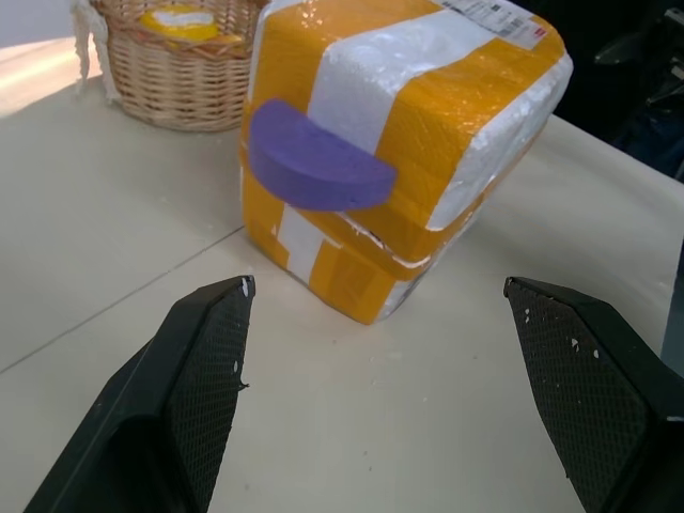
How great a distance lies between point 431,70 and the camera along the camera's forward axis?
0.23 meters

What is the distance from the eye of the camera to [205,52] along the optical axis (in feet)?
1.27

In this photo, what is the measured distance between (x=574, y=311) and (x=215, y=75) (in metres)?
0.42

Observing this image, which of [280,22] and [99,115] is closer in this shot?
[280,22]

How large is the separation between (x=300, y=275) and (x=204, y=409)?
0.906 feet

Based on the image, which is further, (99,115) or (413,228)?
(99,115)

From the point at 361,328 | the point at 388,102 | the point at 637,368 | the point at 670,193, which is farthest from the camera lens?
the point at 670,193

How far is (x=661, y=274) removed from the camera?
0.50m

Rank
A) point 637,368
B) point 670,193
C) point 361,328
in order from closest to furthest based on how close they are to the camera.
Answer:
point 637,368
point 361,328
point 670,193

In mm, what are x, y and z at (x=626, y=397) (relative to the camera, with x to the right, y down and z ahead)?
(42, 20, 61)

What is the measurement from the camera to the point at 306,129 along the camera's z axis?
24.3cm

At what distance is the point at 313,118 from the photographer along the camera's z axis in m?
0.25

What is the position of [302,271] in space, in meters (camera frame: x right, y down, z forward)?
(-0.031, 0.010, 0.342)

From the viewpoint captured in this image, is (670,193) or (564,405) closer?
(564,405)

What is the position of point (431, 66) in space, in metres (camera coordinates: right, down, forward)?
(0.050, -0.107, 0.233)

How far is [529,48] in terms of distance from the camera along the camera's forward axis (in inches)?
11.45

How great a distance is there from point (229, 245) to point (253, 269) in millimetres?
33

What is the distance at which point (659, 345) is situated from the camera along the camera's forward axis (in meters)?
0.42

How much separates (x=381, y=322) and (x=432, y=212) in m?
0.14

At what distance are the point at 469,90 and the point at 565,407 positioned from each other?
0.19 m

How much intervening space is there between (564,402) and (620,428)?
0.048 feet

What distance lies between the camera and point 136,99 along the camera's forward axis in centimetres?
41.9

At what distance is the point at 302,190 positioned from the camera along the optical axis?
0.758 ft
